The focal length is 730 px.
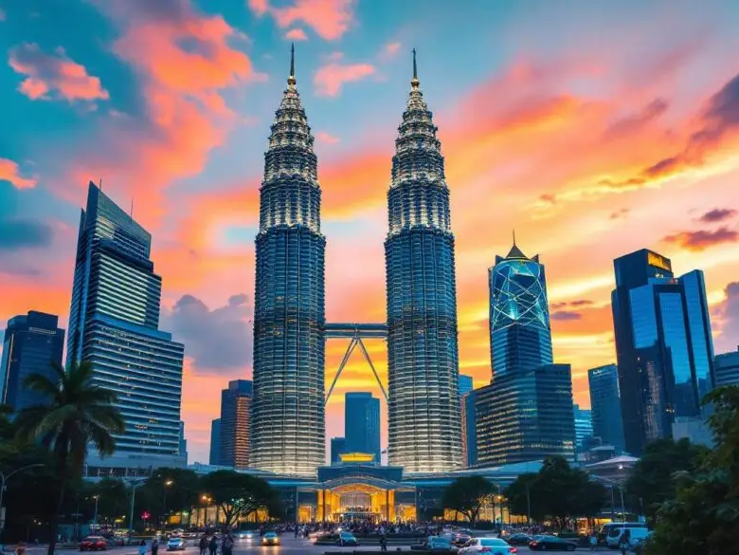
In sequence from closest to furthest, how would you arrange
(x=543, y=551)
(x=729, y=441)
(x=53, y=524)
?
(x=729, y=441), (x=53, y=524), (x=543, y=551)

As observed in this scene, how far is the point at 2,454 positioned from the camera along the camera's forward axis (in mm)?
24969

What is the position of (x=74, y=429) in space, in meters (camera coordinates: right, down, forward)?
(-20.68, 10.61, 50.48)

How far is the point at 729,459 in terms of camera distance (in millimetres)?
16279

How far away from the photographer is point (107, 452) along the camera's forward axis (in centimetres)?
5136

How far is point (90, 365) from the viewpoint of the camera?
53758mm

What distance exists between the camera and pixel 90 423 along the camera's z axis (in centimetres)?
5076

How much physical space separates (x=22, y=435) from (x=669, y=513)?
141 ft

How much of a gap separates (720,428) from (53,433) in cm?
4614

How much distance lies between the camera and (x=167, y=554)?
7514cm

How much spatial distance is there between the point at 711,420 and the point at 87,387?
155 ft

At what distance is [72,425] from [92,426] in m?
1.32

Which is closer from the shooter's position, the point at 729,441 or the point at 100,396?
the point at 729,441

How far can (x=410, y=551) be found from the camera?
221ft

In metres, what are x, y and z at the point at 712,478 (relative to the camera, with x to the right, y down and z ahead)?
(7.95, 4.66, 17.22)

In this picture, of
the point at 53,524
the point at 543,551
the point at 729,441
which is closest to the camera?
the point at 729,441

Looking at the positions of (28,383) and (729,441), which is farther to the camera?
(28,383)

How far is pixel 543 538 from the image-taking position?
258 ft

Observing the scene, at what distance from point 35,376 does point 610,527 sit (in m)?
60.6

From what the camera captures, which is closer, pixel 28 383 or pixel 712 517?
pixel 712 517

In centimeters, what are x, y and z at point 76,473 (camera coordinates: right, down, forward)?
(-2230, 1491, 5480)

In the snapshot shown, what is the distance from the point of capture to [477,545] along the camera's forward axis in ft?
191

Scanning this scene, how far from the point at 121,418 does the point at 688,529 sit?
4325 centimetres
